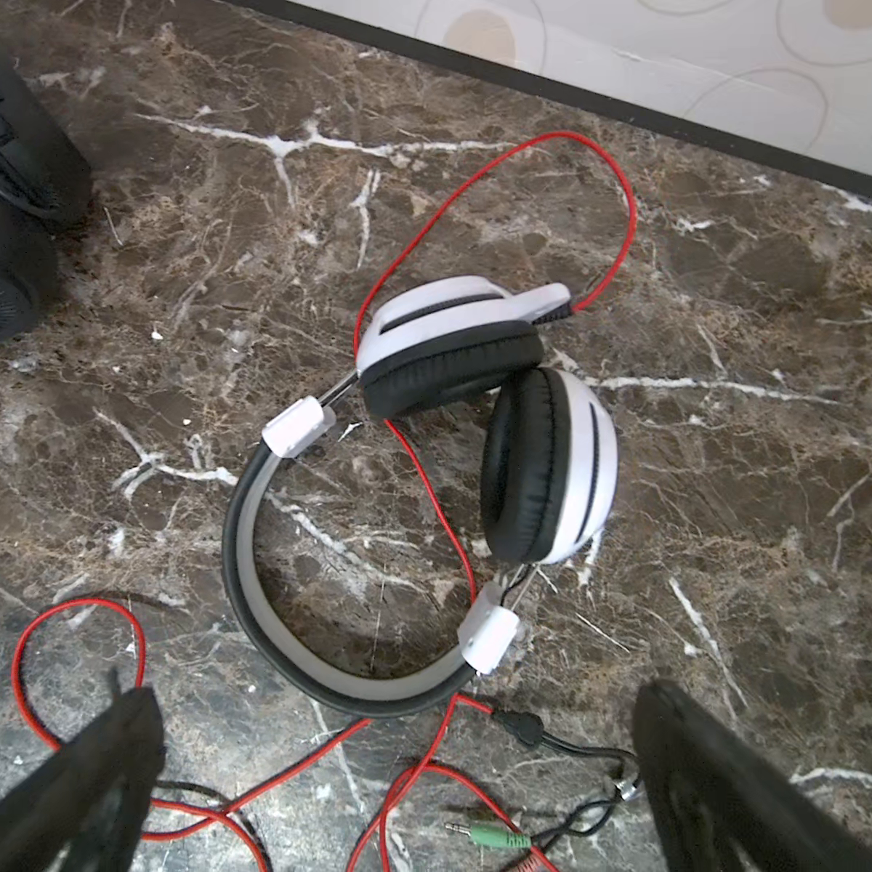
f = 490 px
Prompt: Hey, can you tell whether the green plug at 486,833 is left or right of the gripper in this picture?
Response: right

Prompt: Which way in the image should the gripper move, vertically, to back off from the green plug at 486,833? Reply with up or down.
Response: up

